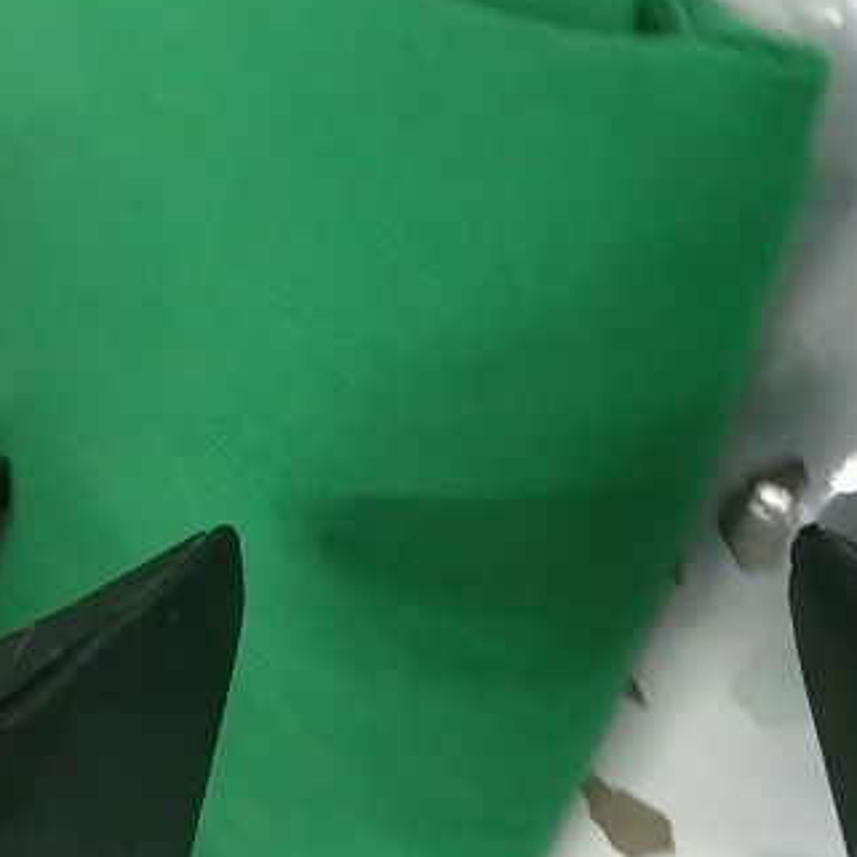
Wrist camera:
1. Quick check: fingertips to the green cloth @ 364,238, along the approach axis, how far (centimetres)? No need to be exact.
3 centimetres
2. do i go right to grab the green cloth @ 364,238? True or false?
false
